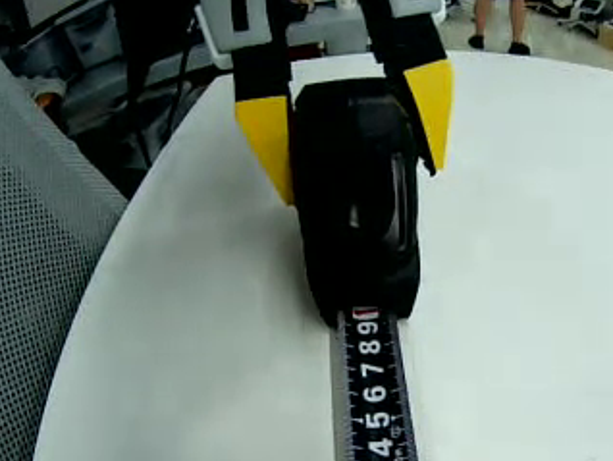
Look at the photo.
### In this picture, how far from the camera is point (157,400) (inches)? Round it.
Around 6 inches.

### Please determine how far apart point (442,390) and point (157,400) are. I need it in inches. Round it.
I'd say 5 inches.

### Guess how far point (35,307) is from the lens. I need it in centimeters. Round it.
Somewhere near 21 centimeters.

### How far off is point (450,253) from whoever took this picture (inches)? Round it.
Roughly 8 inches from the viewpoint.

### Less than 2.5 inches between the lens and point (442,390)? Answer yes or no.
No

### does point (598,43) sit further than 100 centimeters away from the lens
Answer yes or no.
Yes

